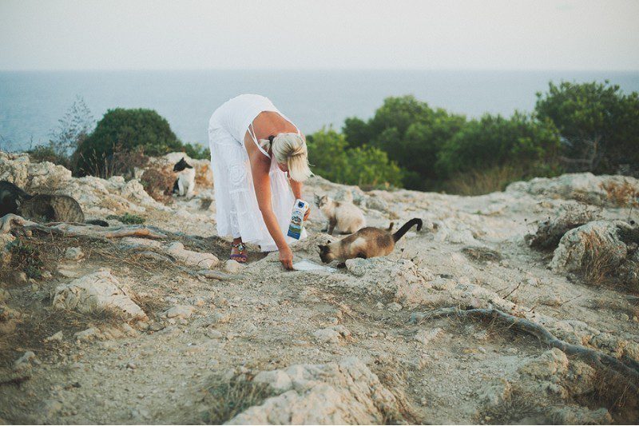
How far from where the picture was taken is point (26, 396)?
97.7 inches

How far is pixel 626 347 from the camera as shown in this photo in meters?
3.75

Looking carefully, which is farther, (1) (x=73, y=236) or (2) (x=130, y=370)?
(1) (x=73, y=236)

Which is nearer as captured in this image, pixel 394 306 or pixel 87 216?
pixel 394 306

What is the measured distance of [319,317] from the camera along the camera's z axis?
3.74 m

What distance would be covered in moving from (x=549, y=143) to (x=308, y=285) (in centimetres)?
1293

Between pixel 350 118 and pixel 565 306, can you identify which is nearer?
pixel 565 306

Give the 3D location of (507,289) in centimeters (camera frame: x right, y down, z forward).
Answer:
(215, 88, 522)

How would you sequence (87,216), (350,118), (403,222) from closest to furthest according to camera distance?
1. (87,216)
2. (403,222)
3. (350,118)

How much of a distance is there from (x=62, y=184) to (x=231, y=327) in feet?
15.7

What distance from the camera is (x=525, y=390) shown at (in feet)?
9.81

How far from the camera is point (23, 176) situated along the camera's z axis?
650 centimetres

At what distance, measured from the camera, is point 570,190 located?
10445 millimetres

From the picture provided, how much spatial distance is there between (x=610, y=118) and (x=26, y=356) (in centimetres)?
1604

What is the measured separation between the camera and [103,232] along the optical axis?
4668mm

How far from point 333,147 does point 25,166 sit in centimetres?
1319

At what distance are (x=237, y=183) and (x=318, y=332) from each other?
2123mm

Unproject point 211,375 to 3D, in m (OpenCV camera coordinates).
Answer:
(-0.65, 0.97, 2.73)

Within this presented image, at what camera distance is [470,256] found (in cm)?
627

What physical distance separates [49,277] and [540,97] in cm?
1658

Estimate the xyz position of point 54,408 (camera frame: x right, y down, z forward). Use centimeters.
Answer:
(-139, 102, 240)

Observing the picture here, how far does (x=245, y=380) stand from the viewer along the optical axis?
2.55 meters

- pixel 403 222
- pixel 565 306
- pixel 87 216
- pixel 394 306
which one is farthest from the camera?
pixel 403 222
